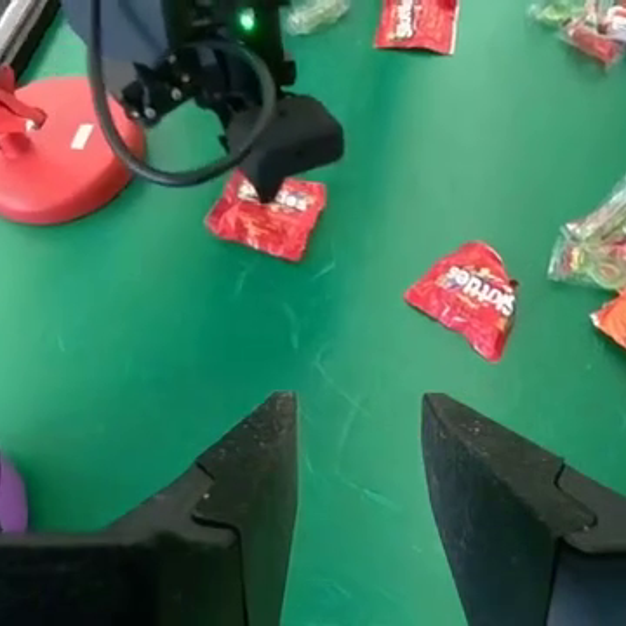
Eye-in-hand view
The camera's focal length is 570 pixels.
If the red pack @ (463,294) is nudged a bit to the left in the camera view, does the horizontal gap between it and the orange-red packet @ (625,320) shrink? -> no
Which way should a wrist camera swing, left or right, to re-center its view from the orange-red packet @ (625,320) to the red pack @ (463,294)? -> left
